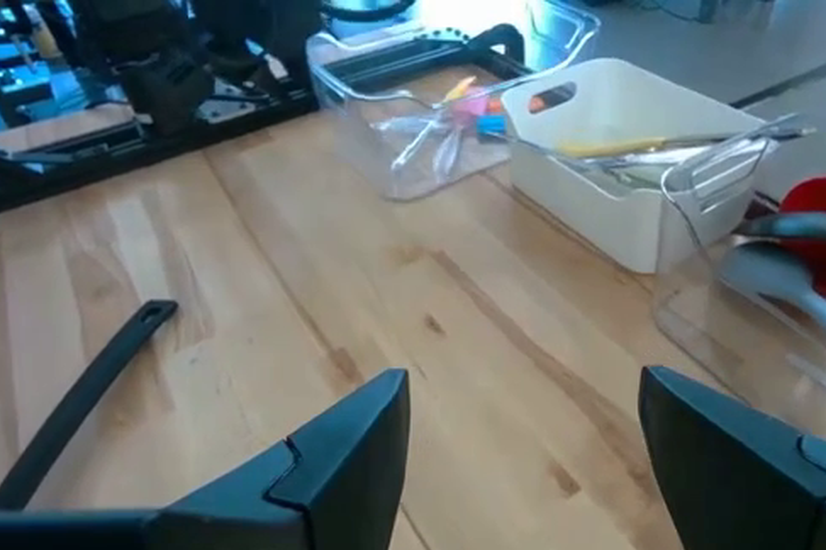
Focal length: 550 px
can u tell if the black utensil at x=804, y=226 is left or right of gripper Right.
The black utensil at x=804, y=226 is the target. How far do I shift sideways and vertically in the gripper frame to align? Right: 189 mm, down: 21 mm.
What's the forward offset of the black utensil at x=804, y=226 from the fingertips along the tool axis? 240 mm.
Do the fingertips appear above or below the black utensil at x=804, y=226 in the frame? Below.
